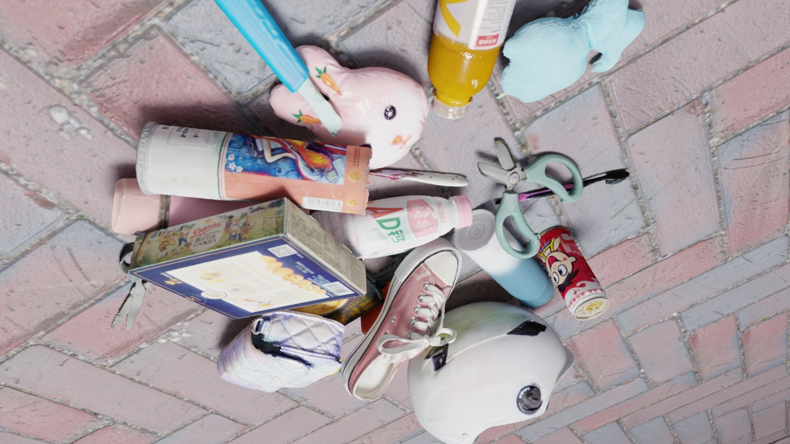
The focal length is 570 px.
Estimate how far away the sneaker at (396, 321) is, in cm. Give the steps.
Edges: (449, 241), (360, 400)
Real size parallel to the image plane ≈ 23.6 cm
Apparent size = √((449 - 360)² + (400 - 241)²) = 182 px
Distance from the camera = focal length × real size / apparent size = 570 × 23.6 / 182 = 73.9 cm
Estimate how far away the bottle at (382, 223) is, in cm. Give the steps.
Edges: (325, 230), (470, 203)
Real size parallel to the image plane ≈ 18.1 cm
Apparent size = √((470 - 325)² + (230 - 203)²) = 147 px
Distance from the camera = focal length × real size / apparent size = 570 × 18.1 / 147 = 70.2 cm
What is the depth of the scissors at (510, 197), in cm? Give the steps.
Edges: (503, 140), (504, 249)
Real size parallel to the image plane ≈ 13.8 cm
Apparent size = √((504 - 503)² + (249 - 140)²) = 109 px
Distance from the camera = focal length × real size / apparent size = 570 × 13.8 / 109 = 72.2 cm
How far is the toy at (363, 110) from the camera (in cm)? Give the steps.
Edges: (295, 49), (425, 121)
Real size parallel to the image plane ≈ 15.1 cm
Apparent size = √((425 - 295)² + (121 - 49)²) = 149 px
Distance from the camera = focal length × real size / apparent size = 570 × 15.1 / 149 = 57.8 cm
